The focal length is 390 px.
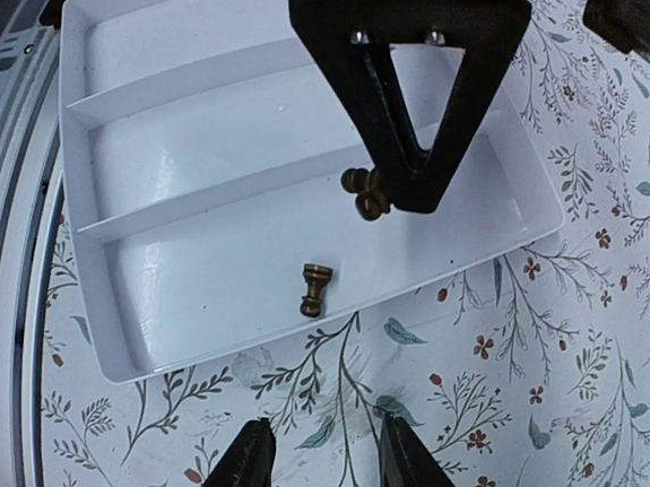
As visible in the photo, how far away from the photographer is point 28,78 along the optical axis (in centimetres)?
21.6

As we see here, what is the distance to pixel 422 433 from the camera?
0.199 m

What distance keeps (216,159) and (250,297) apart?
0.272 ft

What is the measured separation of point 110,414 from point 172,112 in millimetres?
186

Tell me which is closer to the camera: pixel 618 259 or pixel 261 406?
pixel 261 406

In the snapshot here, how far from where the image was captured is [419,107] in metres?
0.241

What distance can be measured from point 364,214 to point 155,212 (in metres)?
0.112

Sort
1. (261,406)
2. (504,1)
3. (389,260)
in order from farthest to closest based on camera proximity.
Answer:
(389,260) → (261,406) → (504,1)

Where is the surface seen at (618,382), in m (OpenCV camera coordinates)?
(0.220, 0.105, 0.218)

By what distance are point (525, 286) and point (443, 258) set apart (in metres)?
0.062

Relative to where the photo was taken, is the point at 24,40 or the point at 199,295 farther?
the point at 24,40

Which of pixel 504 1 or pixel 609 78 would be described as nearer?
pixel 504 1

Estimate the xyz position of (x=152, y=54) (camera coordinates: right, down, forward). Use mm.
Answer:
(-120, -132, 228)

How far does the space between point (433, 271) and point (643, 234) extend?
20.8 cm

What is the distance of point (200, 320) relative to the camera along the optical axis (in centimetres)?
19.8

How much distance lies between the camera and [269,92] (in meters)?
0.230

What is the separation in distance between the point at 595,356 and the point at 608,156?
165 millimetres

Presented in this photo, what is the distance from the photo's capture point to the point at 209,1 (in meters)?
0.243

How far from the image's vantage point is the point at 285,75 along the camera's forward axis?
0.235 meters

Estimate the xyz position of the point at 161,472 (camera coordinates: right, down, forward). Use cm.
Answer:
(-9.2, 13.0, 17.8)

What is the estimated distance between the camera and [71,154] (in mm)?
182

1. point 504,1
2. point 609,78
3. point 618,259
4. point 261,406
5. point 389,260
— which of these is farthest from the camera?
point 609,78

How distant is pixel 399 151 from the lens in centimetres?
12.4
